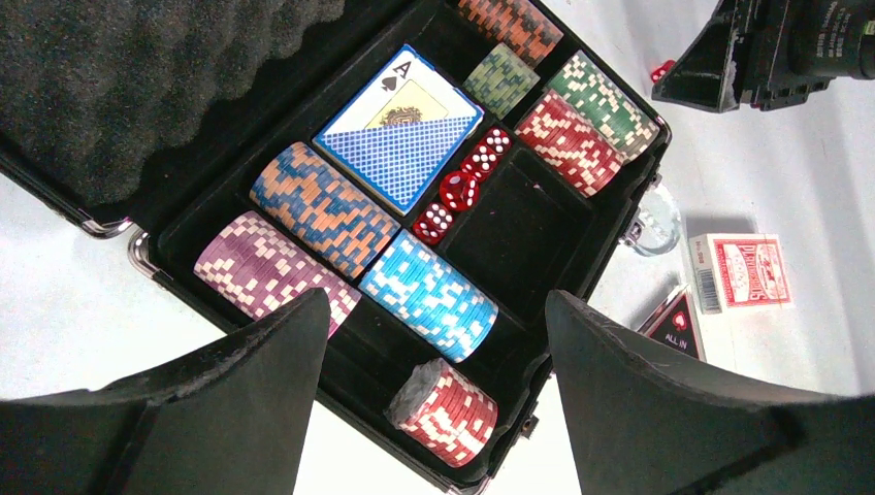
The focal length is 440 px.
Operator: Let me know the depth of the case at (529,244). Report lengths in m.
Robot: 0.298 m.
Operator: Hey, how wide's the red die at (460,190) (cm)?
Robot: 2.3 cm.
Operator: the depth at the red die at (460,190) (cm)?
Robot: 26.3 cm.
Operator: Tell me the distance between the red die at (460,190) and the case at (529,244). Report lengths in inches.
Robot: 2.7 in.
